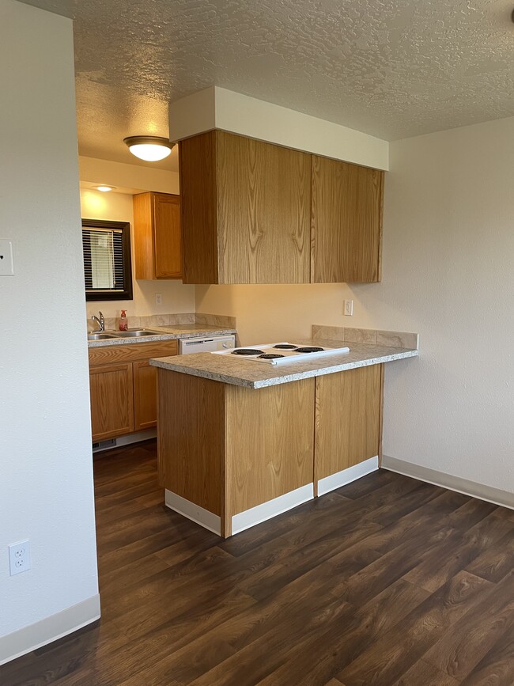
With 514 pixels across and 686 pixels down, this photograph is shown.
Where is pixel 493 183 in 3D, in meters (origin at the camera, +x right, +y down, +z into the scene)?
(1.45, -0.98, 3.06)

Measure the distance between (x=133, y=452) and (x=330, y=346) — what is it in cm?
187

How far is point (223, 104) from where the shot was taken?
2498mm

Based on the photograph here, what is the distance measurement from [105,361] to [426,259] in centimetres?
252

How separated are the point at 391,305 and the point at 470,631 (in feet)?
7.15

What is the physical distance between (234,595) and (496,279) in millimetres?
2356

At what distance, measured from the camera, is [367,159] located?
11.2 feet

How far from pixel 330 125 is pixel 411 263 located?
1.09 m

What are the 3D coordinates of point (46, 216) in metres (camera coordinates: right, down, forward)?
(-0.78, -0.47, 1.84)

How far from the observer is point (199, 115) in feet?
8.33

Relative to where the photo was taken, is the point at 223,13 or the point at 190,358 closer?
the point at 223,13

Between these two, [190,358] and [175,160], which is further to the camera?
[175,160]

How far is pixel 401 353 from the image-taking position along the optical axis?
11.2ft

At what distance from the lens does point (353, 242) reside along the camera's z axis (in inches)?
138

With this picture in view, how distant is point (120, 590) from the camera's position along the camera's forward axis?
2.29 meters

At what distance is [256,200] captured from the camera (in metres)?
2.79

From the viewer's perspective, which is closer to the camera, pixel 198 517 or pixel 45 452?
pixel 45 452

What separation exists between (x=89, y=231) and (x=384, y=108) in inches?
110

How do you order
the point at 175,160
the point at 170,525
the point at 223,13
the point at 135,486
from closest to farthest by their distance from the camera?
the point at 223,13 < the point at 170,525 < the point at 135,486 < the point at 175,160

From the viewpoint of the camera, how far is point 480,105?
2760 millimetres

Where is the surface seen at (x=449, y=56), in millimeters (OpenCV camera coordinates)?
(822, -1223, 2129)

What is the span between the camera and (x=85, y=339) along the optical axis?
1982 mm

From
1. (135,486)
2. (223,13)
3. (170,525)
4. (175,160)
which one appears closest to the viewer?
(223,13)
